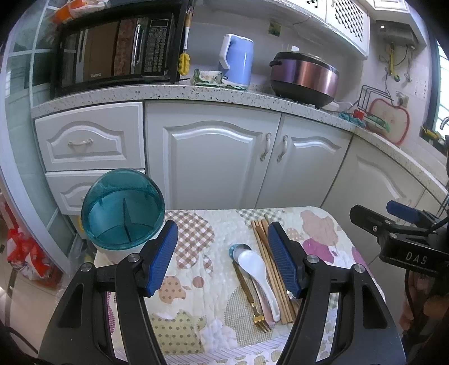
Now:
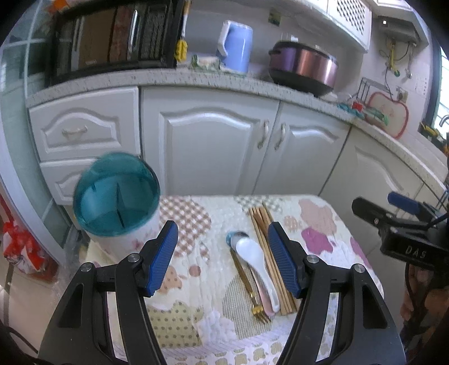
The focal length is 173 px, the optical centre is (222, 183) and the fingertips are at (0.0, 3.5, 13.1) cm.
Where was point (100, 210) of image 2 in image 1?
[107, 225]
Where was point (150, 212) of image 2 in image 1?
[156, 227]
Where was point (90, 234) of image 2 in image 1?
[97, 246]
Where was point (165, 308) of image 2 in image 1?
[169, 317]
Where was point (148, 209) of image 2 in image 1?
[154, 224]
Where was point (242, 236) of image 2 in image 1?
[244, 249]
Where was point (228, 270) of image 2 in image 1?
[231, 282]
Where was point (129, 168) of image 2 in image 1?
[135, 183]
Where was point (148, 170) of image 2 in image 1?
[153, 186]
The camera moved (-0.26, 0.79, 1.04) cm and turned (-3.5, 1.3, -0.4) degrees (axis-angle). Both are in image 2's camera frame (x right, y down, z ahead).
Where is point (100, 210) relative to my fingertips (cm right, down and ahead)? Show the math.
In image 1: (107, 225)
Lens distortion: too large to triangulate
Estimated depth ≈ 19.6 cm
Right of the camera ≈ -17.1 cm
Down from the camera ≈ 3.9 cm
From the fingertips = (right, down, depth) − fingertips = (-17.1, 3.9, 19.6) − (0.0, 3.5, 13.1) = (-17.1, 0.4, 6.5) cm
Between the fingers? no
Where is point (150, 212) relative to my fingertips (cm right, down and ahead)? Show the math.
In image 1: (156, 227)
Lens distortion: small
Without the rotation = (156, 227) rotated by (3.5, -1.3, 0.4) degrees = (152, 216)
Disparity in y = 216 − 212 = 4 px, too small to triangulate
Estimated depth ≈ 18.3 cm
Right of the camera ≈ -8.2 cm
Down from the camera ≈ 3.3 cm
From the fingertips = (right, down, depth) − fingertips = (-8.2, 3.3, 18.3) − (0.0, 3.5, 13.1) = (-8.2, -0.2, 5.2) cm
Between the fingers? no
